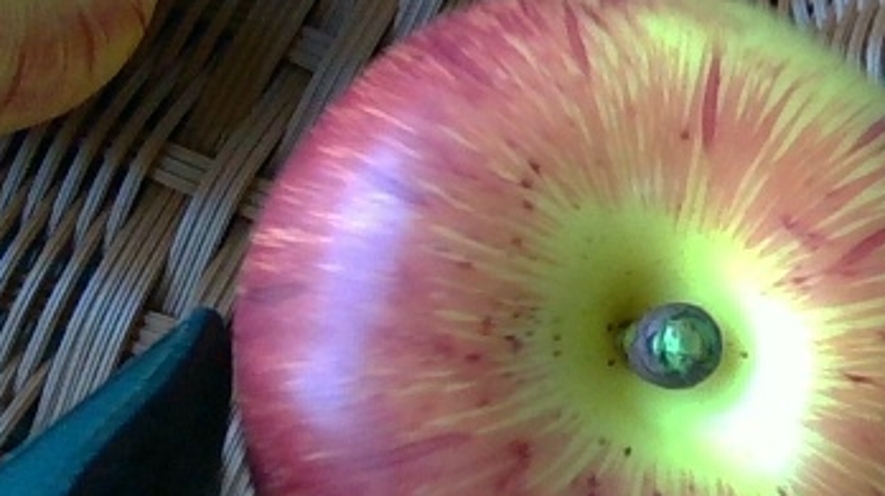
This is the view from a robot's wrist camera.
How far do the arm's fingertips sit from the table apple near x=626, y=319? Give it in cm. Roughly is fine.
roughly 2 cm
